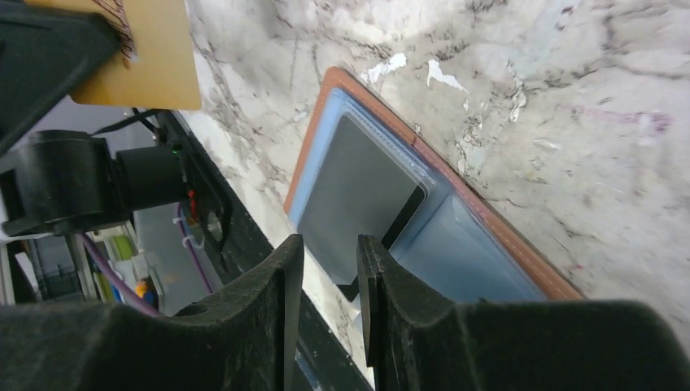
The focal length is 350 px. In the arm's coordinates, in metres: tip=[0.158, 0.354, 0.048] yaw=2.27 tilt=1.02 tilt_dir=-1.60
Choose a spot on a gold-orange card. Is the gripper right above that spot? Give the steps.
Gold-orange card: pixel (147, 76)
Where the gripper would land: (371, 228)
Gap right in the image ≈ -0.058 m
Gap up in the image ≈ 0.067 m
Image right, in the arm's axes = (cos(yaw), sin(yaw)) = (cos(2.27), sin(2.27)) = (-0.644, 0.765)
Image up, in the arm's axes = (-sin(yaw), cos(yaw)) = (-0.765, -0.644)
Move = gap right × image right + gap up × image up = -0.058 × (-0.644, 0.765) + 0.067 × (-0.765, -0.644) = (-0.014, -0.088) m
New position = tip + move = (0.158, 0.354) + (-0.014, -0.088) = (0.144, 0.266) m
Distance to move = √((-0.014)² + (-0.088)²) = 0.089 m
Lined up (within 0.02 m)? 0.089 ≥ 0.02, so no
